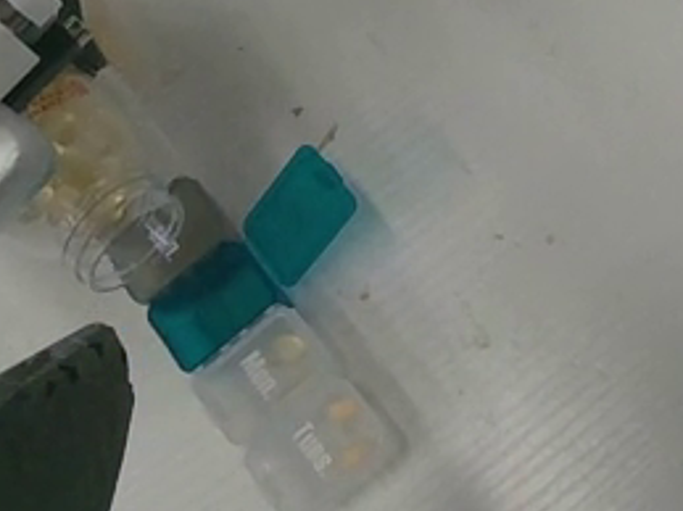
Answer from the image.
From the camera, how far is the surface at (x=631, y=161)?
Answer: about 13 in
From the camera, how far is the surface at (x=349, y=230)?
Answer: about 14 in
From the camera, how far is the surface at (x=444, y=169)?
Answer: about 13 in
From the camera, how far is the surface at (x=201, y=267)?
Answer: about 13 in
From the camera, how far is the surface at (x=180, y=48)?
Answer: about 15 in
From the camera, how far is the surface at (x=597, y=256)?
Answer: about 13 in
